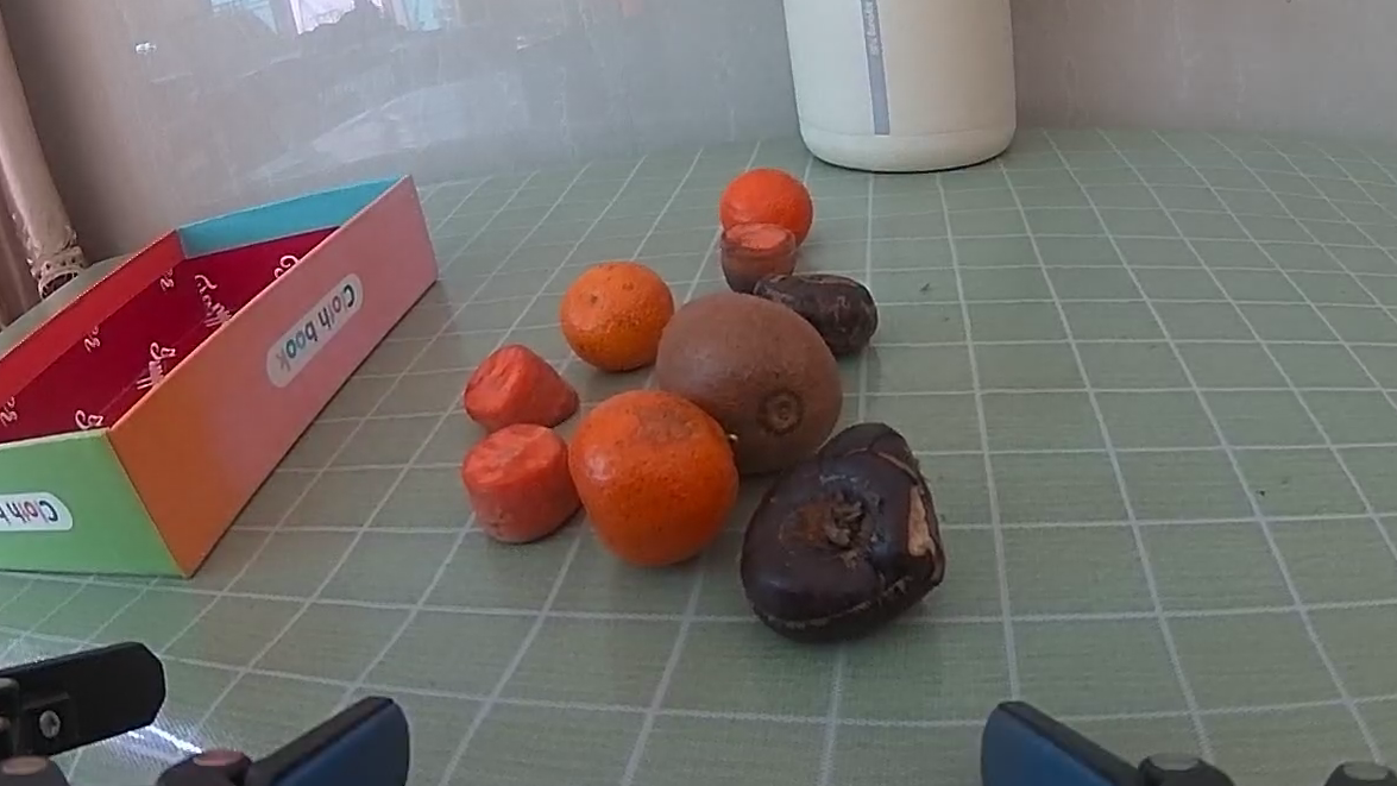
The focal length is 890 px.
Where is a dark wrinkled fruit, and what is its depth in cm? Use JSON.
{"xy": [841, 552], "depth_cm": 18.3}
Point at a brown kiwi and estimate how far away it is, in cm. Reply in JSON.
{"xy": [735, 353], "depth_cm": 22.4}
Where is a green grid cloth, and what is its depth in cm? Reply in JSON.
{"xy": [1297, 445], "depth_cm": 21.6}
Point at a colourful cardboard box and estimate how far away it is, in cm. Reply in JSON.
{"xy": [127, 428], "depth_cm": 22.2}
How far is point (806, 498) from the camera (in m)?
0.194
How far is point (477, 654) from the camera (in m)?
0.202
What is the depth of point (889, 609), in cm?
18.1
